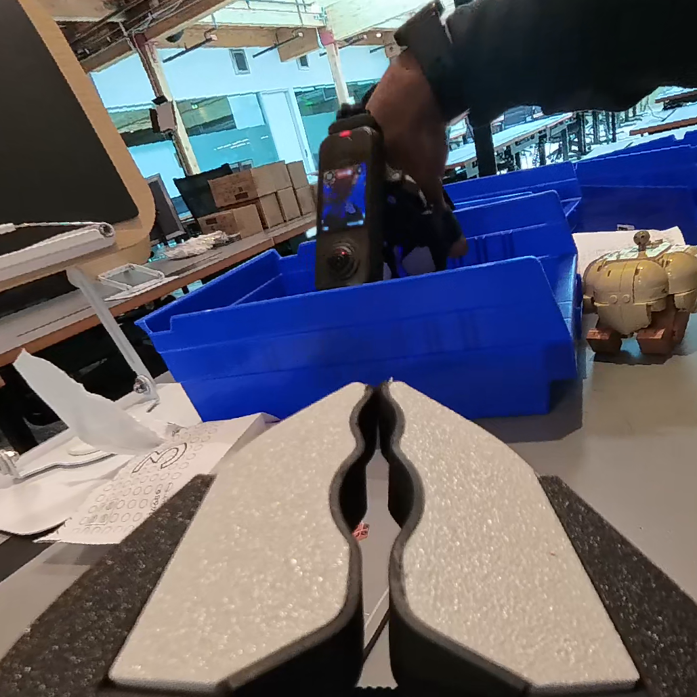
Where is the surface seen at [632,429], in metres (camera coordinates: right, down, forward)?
(0.160, 0.049, 0.295)

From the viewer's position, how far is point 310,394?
0.384m

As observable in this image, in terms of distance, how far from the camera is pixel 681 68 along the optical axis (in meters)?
0.342

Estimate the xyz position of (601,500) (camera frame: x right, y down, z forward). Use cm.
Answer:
(12.1, 7.5, 24.5)

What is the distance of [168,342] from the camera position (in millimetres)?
405

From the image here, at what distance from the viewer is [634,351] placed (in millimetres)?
383

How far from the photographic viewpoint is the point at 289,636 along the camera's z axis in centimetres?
6.3

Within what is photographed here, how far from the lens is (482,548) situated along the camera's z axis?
0.247 feet

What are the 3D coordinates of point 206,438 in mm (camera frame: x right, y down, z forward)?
(-93, 65, 360)

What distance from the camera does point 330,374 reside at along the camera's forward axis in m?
0.371

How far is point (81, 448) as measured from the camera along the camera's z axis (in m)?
0.473

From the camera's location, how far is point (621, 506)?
237mm
